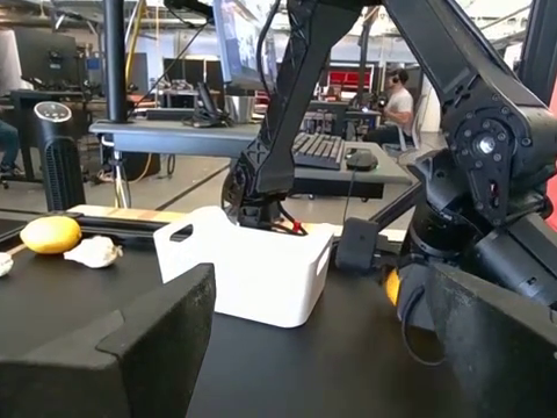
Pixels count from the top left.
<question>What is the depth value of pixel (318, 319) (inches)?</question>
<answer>17 inches</answer>
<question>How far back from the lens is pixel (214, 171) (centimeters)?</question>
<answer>437 centimeters</answer>
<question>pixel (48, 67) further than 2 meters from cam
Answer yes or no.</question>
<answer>Yes</answer>
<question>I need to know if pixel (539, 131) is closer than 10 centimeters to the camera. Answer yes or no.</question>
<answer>No</answer>
